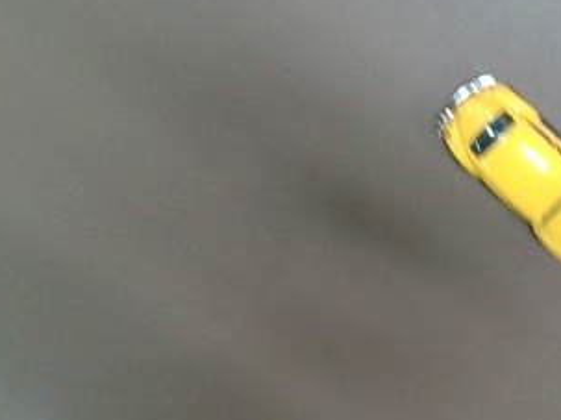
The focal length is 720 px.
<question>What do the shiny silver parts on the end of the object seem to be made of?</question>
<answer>They look like chrome-coated plastic or metal.</answer>
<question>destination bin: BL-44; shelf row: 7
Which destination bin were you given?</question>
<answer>The destination bin is BL-44.</answer>
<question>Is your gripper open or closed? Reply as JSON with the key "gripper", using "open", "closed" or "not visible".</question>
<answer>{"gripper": "not visible"}</answer>
<question>Could you estimate how far the car at (x=537, y=169) is from the camera?</question>
<answer>Close to 0.331 metres.</answer>
<question>What distance separates the spot at pixel (x=419, y=43) from the camera?</question>
<answer>0.360 metres, roughly.</answer>
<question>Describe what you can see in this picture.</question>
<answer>A yellow toy car with silvery parts at one end sits on a plain grey-brown surface, partly cut off by the right edge of the view.</answer>
<question>From where this photo was taken, how far away is the spot at pixel (x=495, y=285)?</question>
<answer>0.383 metres.</answer>
<question>Estimate the real-world distance between the spot at pixel (x=308, y=245) and the car at (x=537, y=169).</question>
<answer>0.134 metres or so.</answer>
